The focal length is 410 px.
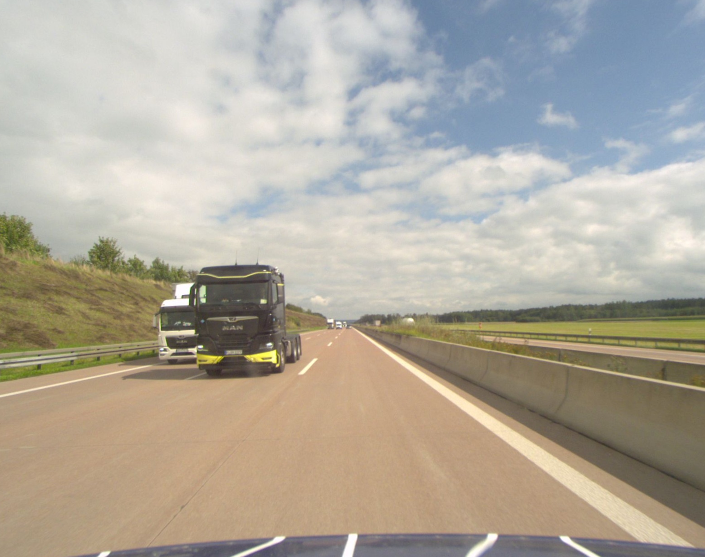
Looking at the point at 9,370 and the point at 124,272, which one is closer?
the point at 9,370

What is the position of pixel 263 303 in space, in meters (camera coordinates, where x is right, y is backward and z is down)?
(-2.91, -13.41, 0.86)

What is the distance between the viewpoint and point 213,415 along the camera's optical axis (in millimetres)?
7711

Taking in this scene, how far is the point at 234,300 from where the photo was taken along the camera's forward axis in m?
14.6

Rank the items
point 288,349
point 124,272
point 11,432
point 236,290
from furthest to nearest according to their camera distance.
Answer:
point 124,272 > point 288,349 > point 236,290 > point 11,432

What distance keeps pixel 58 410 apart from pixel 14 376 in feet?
28.1

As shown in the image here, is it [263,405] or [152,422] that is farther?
[263,405]

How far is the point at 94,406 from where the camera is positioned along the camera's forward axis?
29.9 feet

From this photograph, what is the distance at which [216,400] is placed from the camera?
9.37m

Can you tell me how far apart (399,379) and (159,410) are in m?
6.27

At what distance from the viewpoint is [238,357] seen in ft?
40.3

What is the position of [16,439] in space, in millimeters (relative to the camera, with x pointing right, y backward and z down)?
(-5451, -6424, 2621)

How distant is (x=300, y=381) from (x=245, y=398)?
273 cm

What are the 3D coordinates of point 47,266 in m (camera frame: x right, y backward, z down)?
(-26.19, -35.81, -0.81)

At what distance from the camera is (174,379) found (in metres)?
13.6

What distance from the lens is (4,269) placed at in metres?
29.8

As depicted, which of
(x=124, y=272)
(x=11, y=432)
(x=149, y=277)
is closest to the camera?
(x=11, y=432)

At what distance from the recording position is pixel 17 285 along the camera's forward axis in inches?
1135

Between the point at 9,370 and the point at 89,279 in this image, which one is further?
the point at 89,279

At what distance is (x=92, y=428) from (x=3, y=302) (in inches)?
964

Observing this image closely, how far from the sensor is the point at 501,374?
8426 millimetres

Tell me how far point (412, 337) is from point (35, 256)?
3427 centimetres

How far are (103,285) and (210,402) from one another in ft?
126
